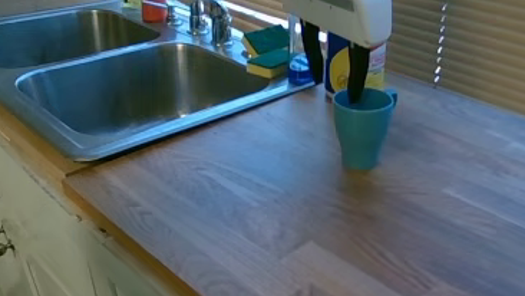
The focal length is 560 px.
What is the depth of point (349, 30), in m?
0.690
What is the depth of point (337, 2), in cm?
69.2
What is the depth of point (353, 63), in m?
0.724
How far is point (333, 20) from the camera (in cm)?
71.1
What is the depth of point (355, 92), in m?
0.753
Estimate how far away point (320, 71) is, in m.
0.818
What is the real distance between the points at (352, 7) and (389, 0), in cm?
4.6
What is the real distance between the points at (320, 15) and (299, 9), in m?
0.053
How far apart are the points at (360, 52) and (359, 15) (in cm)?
6.1
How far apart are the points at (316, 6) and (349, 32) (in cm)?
7.2
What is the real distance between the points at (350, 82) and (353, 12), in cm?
10.5
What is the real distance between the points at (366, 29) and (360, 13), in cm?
1.9
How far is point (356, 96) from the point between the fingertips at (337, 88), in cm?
4.9
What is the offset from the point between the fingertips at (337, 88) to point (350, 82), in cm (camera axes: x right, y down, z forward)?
1.5, 0.1, -5.3
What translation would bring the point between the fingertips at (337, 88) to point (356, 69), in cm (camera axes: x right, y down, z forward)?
2.1, -1.2, -7.2
